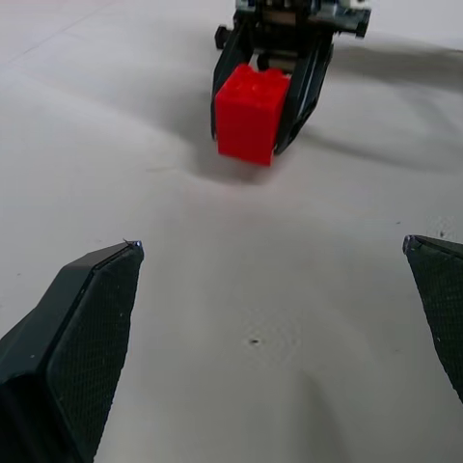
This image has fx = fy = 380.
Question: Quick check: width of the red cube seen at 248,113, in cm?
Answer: 3.2 cm

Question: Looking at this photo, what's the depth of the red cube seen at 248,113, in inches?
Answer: 7.2 in

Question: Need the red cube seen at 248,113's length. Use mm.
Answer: 46 mm

